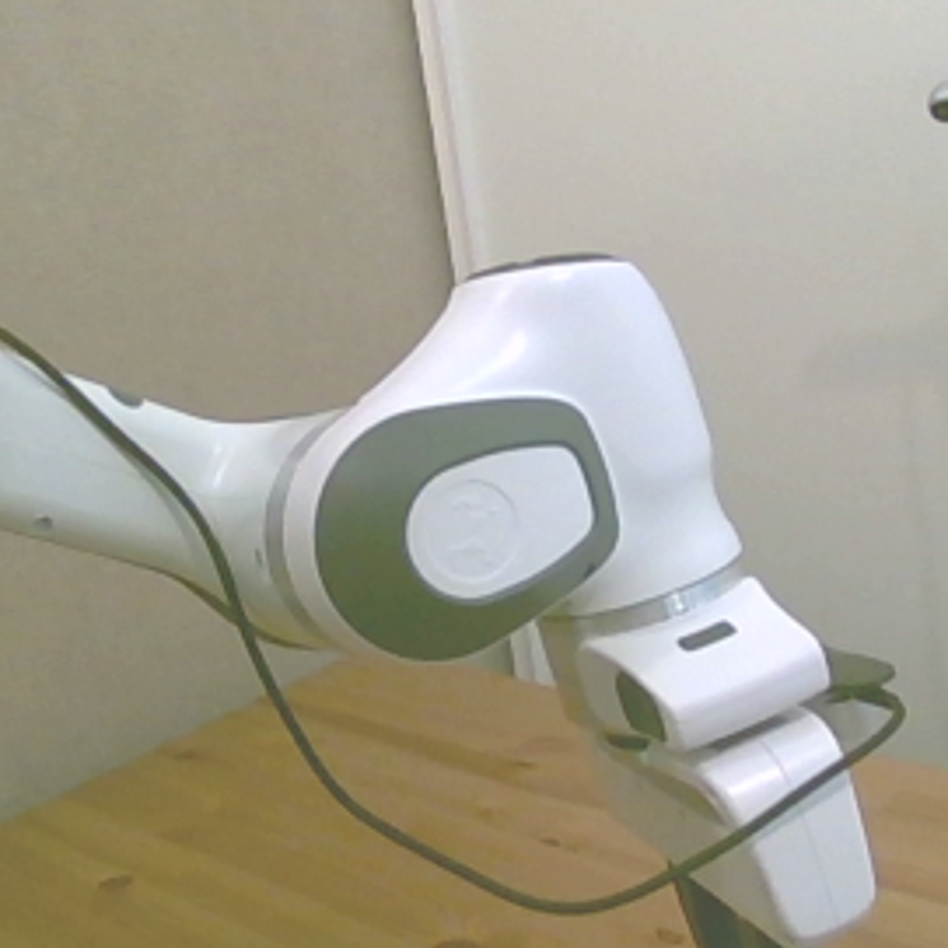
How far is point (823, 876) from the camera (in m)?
0.473
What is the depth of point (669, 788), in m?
0.551
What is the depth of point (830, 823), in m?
0.475
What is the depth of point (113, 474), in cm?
52.0
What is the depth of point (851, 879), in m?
0.476
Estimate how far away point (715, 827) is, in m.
0.512
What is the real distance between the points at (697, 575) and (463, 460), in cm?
11.0
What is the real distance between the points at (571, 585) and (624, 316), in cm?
10.1
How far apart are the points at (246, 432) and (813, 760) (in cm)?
25.5
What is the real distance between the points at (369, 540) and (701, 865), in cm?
19.8
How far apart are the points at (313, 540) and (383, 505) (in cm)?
2.7
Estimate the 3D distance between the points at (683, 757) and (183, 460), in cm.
22.3
